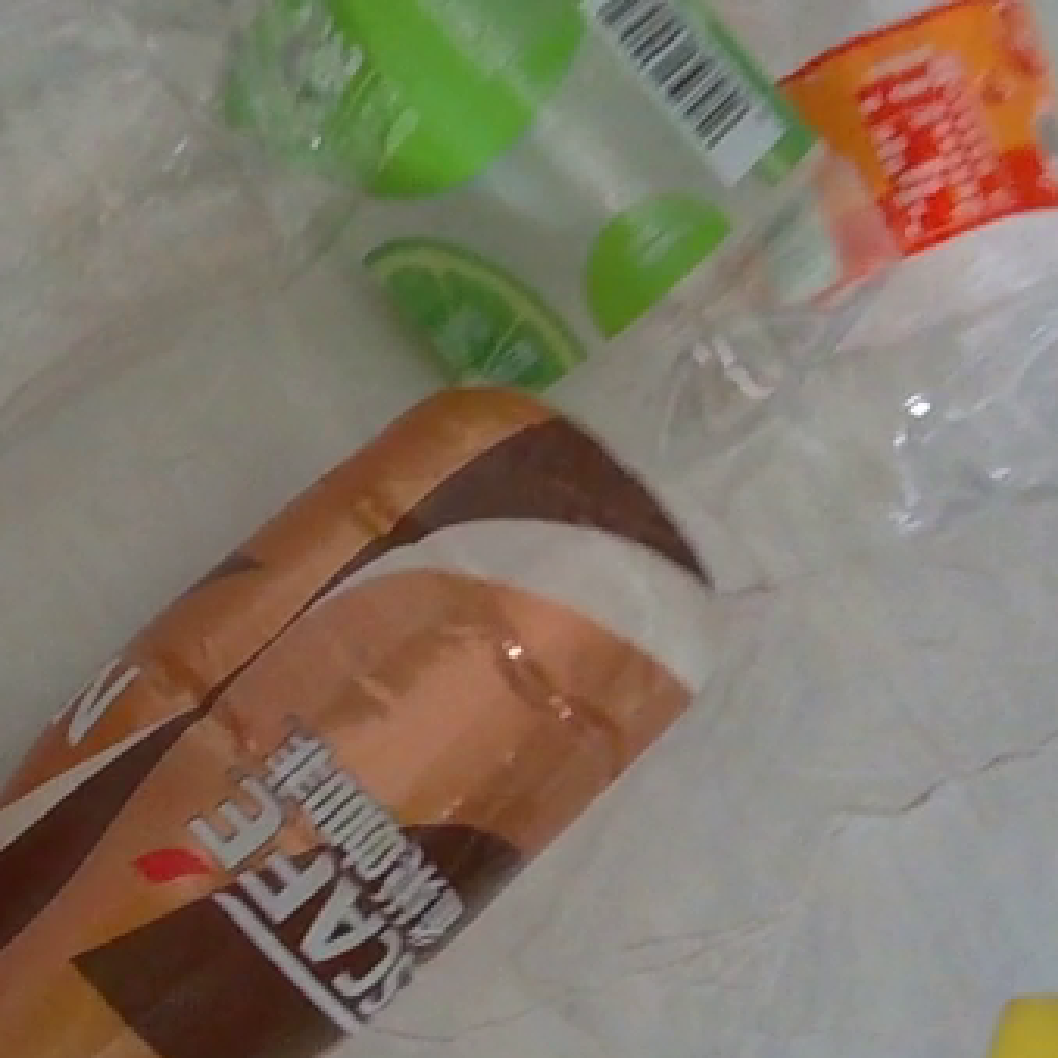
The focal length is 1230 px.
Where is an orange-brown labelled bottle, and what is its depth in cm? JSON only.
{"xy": [369, 716], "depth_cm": 14.3}
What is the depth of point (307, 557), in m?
0.15
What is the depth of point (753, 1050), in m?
0.22
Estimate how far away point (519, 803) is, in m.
0.15
